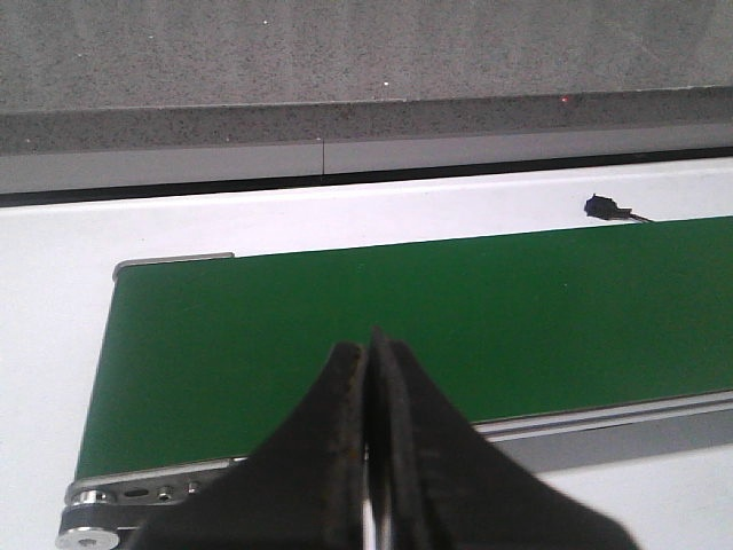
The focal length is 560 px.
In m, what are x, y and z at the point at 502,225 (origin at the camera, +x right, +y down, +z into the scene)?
(0.130, -0.024, 0.544)

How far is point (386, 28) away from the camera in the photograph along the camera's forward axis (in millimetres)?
646

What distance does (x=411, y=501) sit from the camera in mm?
68

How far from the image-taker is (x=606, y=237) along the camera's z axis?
0.427 meters

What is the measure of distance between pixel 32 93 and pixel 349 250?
32.7cm

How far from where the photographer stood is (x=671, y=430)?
373mm

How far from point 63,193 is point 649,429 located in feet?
1.744

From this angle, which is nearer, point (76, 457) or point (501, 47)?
point (76, 457)

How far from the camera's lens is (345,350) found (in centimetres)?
11.0

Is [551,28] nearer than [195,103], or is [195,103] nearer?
[195,103]

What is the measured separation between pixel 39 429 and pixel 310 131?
0.324 metres

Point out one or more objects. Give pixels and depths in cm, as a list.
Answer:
- small black sensor (601, 206): 56.0 cm
- green conveyor belt (458, 311): 36.8 cm

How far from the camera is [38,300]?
0.448 m

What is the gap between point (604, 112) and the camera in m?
0.580

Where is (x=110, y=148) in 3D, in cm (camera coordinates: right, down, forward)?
(-23.2, -9.1, 51.1)

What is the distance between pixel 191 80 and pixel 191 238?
0.150m

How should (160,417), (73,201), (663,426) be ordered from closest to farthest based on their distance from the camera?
1. (160,417)
2. (663,426)
3. (73,201)

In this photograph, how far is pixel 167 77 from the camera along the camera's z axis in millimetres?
533
